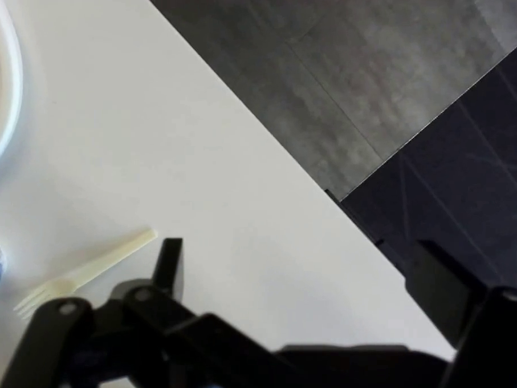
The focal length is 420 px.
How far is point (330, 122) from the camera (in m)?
1.245
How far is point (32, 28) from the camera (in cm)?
32.8
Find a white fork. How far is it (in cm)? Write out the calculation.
Pixel: (56, 289)
Endpoints: (16, 312), (156, 233)
Span in the image = √((156 - 16)² + (312 - 233)²) = 161 px
Physical span ≈ 16.1 cm
Depth = focal length × physical span / span in the image = 420 × 16.1 / 161 = 42.0 cm
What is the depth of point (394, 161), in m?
1.284
